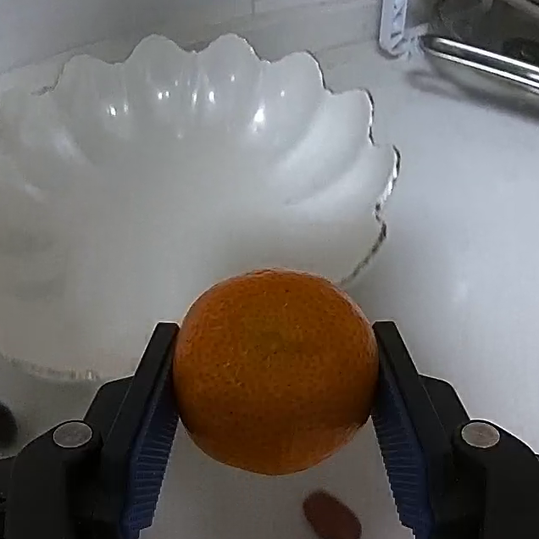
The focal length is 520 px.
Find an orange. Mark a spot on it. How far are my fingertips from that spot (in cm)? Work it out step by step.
Where the fingertips would meet: pixel (278, 336), depth ≈ 12.9 cm
Orange: pixel (278, 371), depth ≈ 9.1 cm
Ahead = object depth − fingertip depth = 9.1 − 12.9 = -3.8 cm
Right of the fingertips ≈ 0.0 cm
Down from the fingertips ≈ -0.4 cm
Distance = √(ahead² + right² + down²) = √((-3.8)² + 0.0² + (-0.4)²) = 3.8 cm
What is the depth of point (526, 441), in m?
0.231
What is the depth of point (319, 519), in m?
0.202
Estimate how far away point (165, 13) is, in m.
0.431
